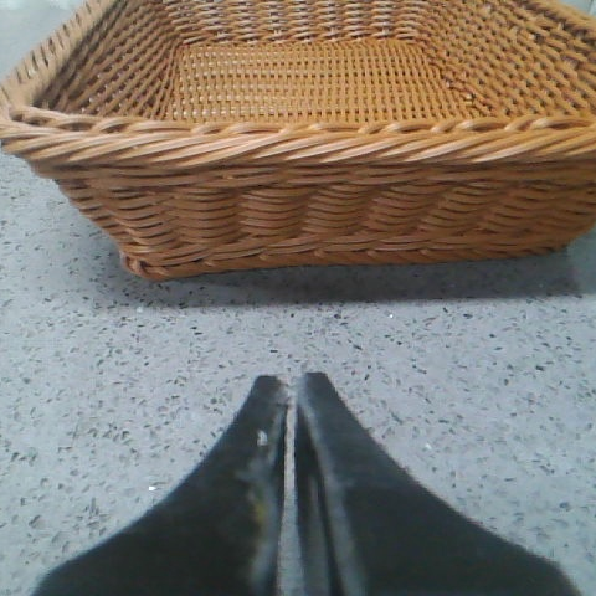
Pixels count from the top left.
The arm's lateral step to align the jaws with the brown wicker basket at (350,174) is 2.0 centimetres to the right.
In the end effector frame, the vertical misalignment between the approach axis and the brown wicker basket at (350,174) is 3.5 centimetres up.
